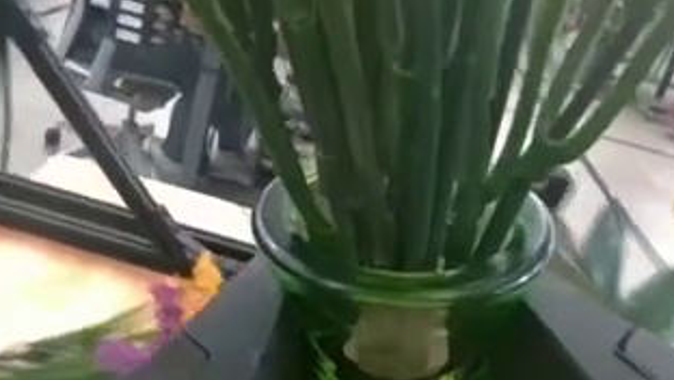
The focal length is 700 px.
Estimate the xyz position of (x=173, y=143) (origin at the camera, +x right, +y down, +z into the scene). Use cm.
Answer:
(-48.8, -14.0, 209.4)

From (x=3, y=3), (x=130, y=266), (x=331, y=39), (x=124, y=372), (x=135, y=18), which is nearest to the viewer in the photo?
(x=331, y=39)

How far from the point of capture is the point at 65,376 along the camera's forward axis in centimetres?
49.6

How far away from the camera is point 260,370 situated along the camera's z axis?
69mm

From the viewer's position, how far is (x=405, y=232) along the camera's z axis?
3.22 inches

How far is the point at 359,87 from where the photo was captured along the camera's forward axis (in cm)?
7.3

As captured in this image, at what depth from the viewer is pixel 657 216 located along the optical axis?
10.951ft

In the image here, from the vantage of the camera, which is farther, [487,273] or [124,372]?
[124,372]

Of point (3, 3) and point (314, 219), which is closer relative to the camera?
point (314, 219)

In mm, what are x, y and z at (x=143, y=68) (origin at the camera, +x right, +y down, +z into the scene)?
(-566, -357, 2034)

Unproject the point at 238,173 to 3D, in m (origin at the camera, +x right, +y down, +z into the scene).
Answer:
(-0.296, -0.050, 2.108)

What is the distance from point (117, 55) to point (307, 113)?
206.4 cm

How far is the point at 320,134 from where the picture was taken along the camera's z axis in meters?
0.076

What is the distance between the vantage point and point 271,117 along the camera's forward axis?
0.249 ft

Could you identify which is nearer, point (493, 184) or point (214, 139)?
point (493, 184)

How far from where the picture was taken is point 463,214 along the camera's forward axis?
0.268ft

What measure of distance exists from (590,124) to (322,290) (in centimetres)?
3.5

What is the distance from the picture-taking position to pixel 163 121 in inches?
83.81

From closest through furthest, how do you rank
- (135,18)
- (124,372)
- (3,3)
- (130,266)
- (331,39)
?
1. (331,39)
2. (124,372)
3. (3,3)
4. (130,266)
5. (135,18)

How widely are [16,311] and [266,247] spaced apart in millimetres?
571

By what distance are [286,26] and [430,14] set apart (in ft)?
0.047

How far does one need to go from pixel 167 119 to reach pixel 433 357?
211.2cm
